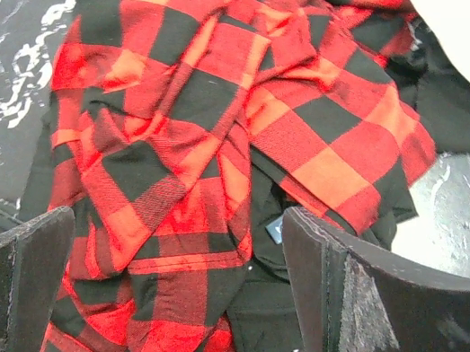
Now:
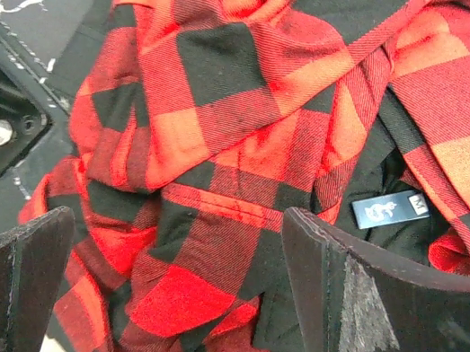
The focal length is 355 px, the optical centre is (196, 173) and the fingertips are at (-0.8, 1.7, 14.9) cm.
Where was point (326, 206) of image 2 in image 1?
[241, 238]
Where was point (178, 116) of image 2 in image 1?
[120, 212]
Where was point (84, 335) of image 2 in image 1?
out of view
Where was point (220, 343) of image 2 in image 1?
out of view
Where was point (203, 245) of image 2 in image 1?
[169, 297]
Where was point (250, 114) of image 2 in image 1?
[167, 195]
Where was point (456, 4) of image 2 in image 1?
[274, 78]
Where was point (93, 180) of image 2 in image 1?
[76, 279]
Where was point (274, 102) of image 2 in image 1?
[180, 181]
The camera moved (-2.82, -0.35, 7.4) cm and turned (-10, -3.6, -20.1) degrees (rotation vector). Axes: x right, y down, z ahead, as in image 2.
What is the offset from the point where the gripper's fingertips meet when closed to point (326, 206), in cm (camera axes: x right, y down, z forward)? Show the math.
Same point in image 1: (241, 238)
Lens distortion: small
Without the rotation = (241, 238) rotated by (10, 3.6, 20.1) degrees = (248, 192)
Parallax in x = 248 − 326 = -78 px
Pixels from centre = 248 − 196 = 52 px
Depth = (focal length × move right − pixels from centre × move ahead) / parallax = (355 × (-2.82) − 52 × 7.4) / (-78) = (-1001.1 − 384.8) / (-78) = -1385.9 / (-78) = 17.8 cm
Right of the camera = (x − centre x) × depth / focal length = (326 − 196) × 17.8 / 355 = 6.5 cm
Down from the camera = (y − centre y) × depth / focal length = (206 − 173) × 17.8 / 355 = 1.7 cm
From the fingertips = (right, down, depth) − fingertips = (6.5, 1.7, 17.8) − (-0.8, 1.7, 14.9) = (7.3, 0.0, 2.9) cm
Would the fingertips close on that exact spot? no
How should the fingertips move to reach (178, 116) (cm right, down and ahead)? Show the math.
Same point in image 1: (120, 212)
Lens distortion: small
Without the rotation = (120, 212) rotated by (10, 3.6, 20.1) degrees = (145, 127)
Parallax in x = 145 − 178 = -33 px
Pixels from centre = 145 − 196 = -51 px
Depth = (focal length × move right − pixels from centre × move ahead) / parallax = (355 × (-2.82) − (-51) × 7.4) / (-33) = (-1001.1 − (-377.4)) / (-33) = -623.7 / (-33) = 18.9 cm
Right of the camera = (x − centre x) × depth / focal length = (178 − 196) × 18.9 / 355 = -1.0 cm
Down from the camera = (y − centre y) × depth / focal length = (116 − 173) × 18.9 / 355 = -3.0 cm
From the fingertips = (right, down, depth) − fingertips = (-1.0, -3.0, 18.9) − (-0.8, 1.7, 14.9) = (-0.2, -4.7, 4.0) cm
Would the fingertips close on that exact spot? no
